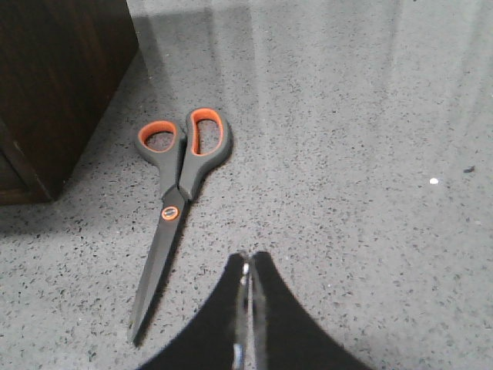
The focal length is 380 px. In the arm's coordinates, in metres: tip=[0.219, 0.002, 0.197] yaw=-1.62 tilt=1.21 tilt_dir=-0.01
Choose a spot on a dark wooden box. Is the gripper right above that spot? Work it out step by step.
Dark wooden box: pixel (67, 50)
Where the gripper would land: below the picture
Error right in the picture ≈ -0.137 m
Error up in the picture ≈ 0.220 m
Picture right, in the arm's axes = (cos(yaw), sin(yaw)) = (cos(-1.62), sin(-1.62)) = (-0.049, -0.999)
Picture up, in the arm's axes = (-sin(yaw), cos(yaw)) = (0.999, -0.049)
Move = error right · picture right + error up · picture up = -0.137 · (-0.049, -0.999) + 0.220 · (0.999, -0.049) = (0.226, 0.126) m
Goal = tip + move = (0.219, 0.002) + (0.226, 0.126) = (0.445, 0.128) m
Length of the move = √(0.226² + 0.126²) = 0.259 m
Lined up (within 0.02 m)? 0.259 ≥ 0.02, so no
